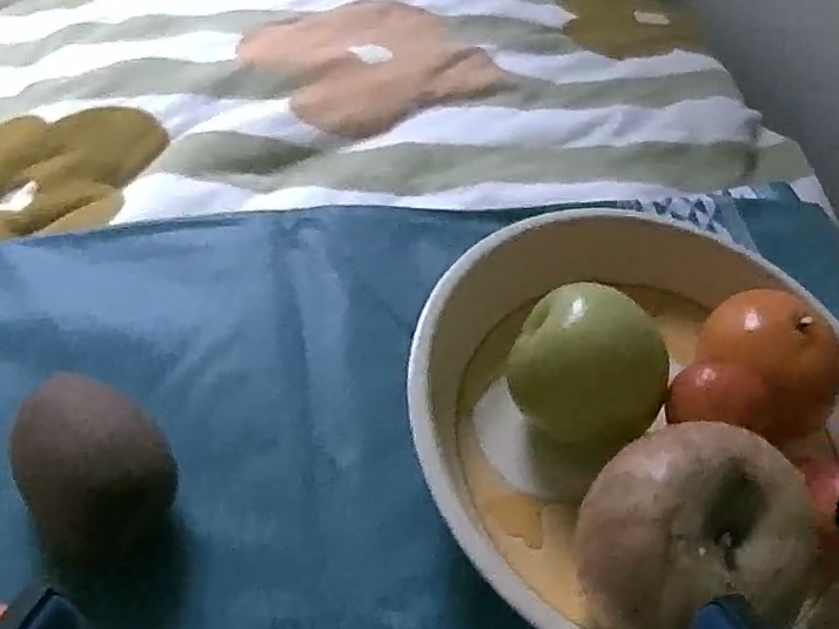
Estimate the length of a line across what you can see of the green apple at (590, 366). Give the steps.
Real size ≈ 5.3 cm
Endpoints: (554, 439), (626, 295)
Size in the image = √((626 − 554)² + (439 − 295)²) = 161 px
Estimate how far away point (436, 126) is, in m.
0.687
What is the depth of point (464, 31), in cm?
79.2
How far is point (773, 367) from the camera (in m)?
0.227
